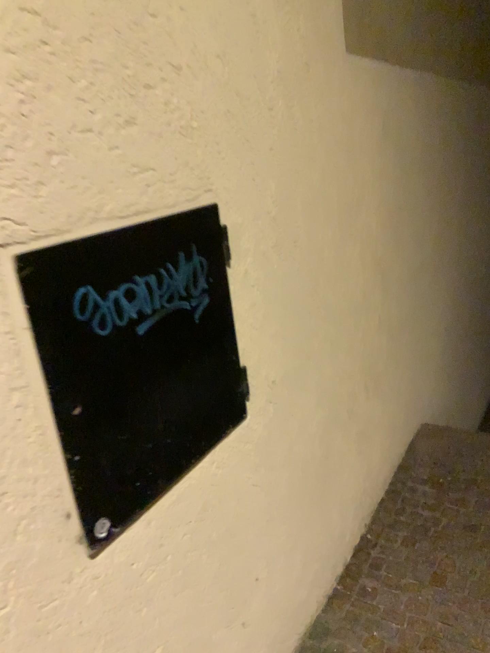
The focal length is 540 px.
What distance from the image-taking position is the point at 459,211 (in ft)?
11.4

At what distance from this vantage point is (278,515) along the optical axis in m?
1.49

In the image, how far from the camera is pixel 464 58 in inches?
150

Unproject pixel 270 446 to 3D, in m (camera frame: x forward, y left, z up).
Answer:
(1.43, -0.07, -0.33)

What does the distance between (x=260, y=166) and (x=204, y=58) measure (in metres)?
0.30

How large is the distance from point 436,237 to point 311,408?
180 cm

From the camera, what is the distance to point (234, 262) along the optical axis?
1248mm

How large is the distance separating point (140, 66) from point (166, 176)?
0.19m

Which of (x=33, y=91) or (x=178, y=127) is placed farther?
(x=178, y=127)

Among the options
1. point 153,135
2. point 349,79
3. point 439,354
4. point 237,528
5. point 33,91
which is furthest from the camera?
point 439,354

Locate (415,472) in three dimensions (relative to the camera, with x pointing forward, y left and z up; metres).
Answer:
(2.38, -0.75, -0.67)

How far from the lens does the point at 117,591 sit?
0.98 metres

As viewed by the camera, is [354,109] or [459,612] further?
[354,109]

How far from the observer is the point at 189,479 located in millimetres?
1139

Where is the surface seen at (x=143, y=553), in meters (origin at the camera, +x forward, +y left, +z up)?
(1.03, 0.19, -0.44)

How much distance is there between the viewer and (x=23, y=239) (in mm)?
764

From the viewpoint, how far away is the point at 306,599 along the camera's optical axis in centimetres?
167

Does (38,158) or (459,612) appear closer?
(38,158)

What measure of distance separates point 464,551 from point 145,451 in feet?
4.68

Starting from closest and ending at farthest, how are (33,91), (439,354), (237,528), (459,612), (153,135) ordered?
(33,91)
(153,135)
(237,528)
(459,612)
(439,354)

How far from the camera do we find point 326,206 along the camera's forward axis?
169 cm

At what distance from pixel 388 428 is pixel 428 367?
0.78 metres

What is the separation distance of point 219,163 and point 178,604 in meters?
0.94
